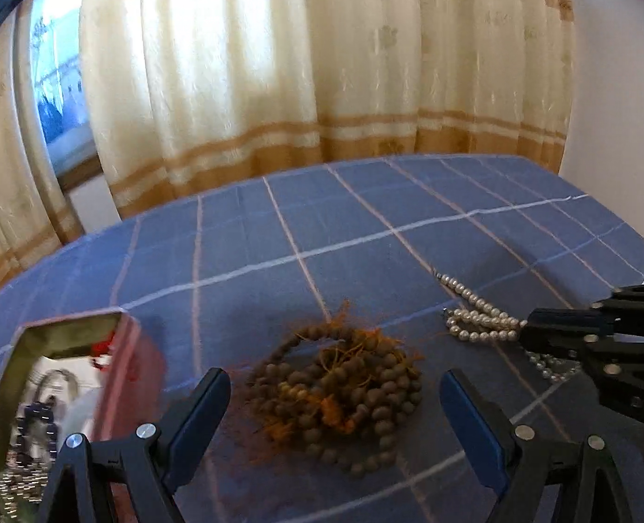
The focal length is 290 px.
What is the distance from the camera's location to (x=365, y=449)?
4.33 inches

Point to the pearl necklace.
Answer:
(480, 321)

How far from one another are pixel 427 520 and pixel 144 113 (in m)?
0.805

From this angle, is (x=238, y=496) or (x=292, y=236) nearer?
(x=238, y=496)

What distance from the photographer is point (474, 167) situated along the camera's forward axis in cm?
39.9

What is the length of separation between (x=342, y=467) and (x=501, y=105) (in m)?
1.174

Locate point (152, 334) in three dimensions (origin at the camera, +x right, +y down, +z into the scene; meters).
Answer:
(-0.124, 0.050, 0.177)

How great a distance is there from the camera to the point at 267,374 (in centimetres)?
13.3

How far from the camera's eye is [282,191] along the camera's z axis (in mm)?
340

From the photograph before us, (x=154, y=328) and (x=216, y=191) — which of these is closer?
(x=154, y=328)

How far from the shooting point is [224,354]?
6.39 inches

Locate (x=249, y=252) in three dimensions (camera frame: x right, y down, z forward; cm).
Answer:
(-6.4, -0.9, 24.8)

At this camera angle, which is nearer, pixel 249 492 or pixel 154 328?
pixel 249 492

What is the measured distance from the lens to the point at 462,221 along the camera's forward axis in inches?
10.46

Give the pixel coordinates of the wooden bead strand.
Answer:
(341, 391)

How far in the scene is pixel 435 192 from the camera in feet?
1.055

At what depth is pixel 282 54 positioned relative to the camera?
55.0 centimetres

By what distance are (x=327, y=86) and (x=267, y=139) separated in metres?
0.208

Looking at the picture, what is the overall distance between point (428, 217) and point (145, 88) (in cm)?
66.6
